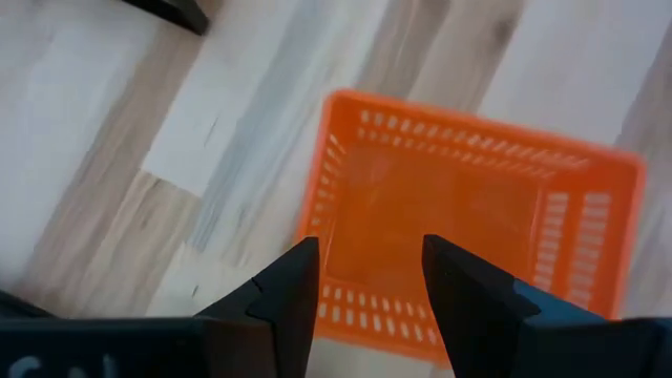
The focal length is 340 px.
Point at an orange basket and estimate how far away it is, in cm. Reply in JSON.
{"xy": [526, 193], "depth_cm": 21.4}
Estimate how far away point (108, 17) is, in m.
0.215
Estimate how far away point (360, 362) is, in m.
0.212
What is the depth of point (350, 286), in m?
0.210
